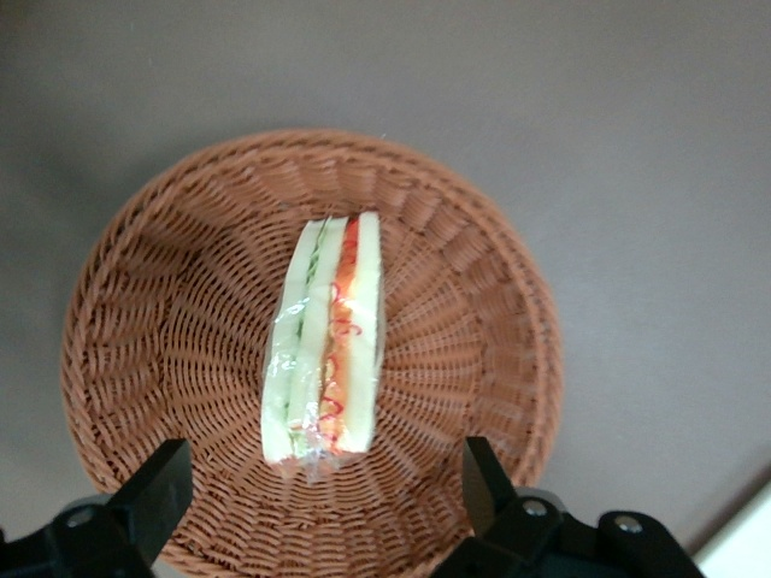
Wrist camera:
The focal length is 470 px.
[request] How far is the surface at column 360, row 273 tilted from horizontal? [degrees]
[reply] 35
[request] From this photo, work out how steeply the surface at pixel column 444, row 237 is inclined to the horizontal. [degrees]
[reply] 50
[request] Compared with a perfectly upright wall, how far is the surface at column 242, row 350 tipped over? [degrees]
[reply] 82
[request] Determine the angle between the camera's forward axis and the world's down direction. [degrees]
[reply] 7
